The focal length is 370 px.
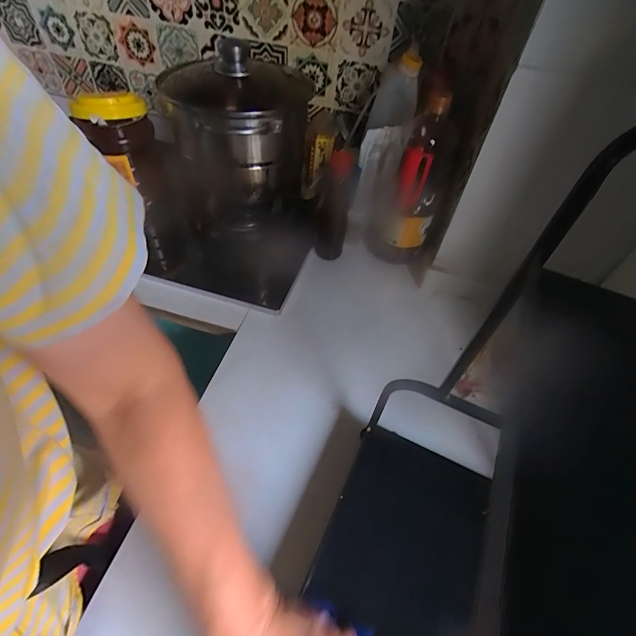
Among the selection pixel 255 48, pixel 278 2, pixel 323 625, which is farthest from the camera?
pixel 255 48

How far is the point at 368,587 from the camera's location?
41.3 centimetres

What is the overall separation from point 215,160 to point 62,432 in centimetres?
47.5

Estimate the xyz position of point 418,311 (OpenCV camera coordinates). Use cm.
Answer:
(18.4, -1.3, 68.7)

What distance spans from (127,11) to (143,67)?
103 millimetres

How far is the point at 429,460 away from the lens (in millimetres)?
472

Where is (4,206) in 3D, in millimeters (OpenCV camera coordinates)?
(-126, -45, 150)

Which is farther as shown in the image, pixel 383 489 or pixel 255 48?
pixel 255 48

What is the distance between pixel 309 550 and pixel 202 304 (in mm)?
402

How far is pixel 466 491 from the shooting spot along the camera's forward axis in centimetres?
45.0

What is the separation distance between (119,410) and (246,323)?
1.221ft

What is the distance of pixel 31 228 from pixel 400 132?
1.980 feet

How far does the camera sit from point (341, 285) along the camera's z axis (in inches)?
29.18

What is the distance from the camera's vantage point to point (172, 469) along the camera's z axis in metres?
0.267

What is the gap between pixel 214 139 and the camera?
23.00 inches

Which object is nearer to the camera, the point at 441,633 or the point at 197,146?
the point at 441,633

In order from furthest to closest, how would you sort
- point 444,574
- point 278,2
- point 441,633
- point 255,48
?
point 255,48 → point 278,2 → point 444,574 → point 441,633

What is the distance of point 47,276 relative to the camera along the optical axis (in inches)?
6.80

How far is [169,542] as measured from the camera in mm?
263

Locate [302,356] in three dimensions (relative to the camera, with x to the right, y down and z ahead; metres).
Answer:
(-0.025, 0.063, 0.605)

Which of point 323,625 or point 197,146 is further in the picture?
point 197,146

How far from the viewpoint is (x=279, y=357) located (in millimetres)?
602

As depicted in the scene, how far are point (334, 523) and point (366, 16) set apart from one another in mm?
837
